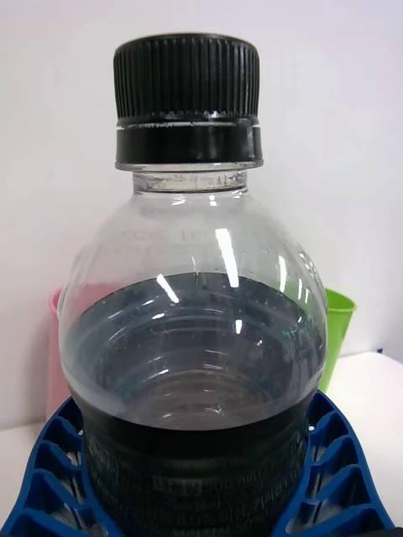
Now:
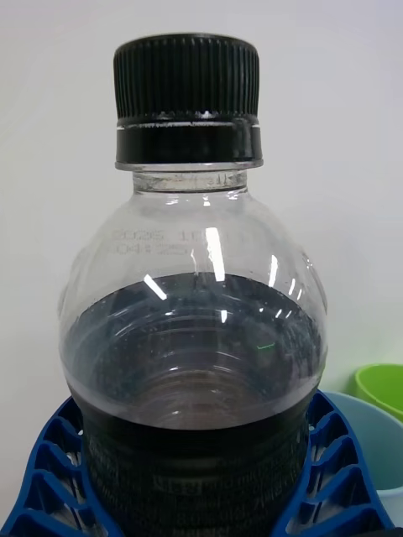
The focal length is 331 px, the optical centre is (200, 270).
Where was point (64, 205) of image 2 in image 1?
[60, 106]
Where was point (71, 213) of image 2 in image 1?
[65, 114]
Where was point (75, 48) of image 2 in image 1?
out of view
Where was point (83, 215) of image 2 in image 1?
[74, 117]
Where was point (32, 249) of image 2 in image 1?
[32, 136]
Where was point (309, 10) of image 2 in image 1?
out of view
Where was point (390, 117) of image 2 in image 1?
[314, 87]
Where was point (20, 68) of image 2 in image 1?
out of view
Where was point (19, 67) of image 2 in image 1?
out of view
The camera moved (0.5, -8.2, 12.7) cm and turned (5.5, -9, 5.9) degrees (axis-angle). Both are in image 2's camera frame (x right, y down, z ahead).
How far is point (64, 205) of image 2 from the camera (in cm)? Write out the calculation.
In image 1: (60, 106)
Lens distortion: small
With the camera's turn undone = (60, 106) rotated by (-5.5, 9, -5.9) degrees = (109, 162)
Shift in x = 109 - 64 = 45 px
Pixels from centre = 109 - 200 = -91 px
Depth = (focal length * move right - pixels from centre * move ahead) / shift = (331 * 0.5 - (-91) * 12.7) / 45 = (165.5 - (-1155.7)) / 45 = 1321.2 / 45 = 29.4 cm
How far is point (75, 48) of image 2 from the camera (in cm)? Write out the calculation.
In image 1: out of view, so can't triangulate
Estimated depth: about 28.1 cm
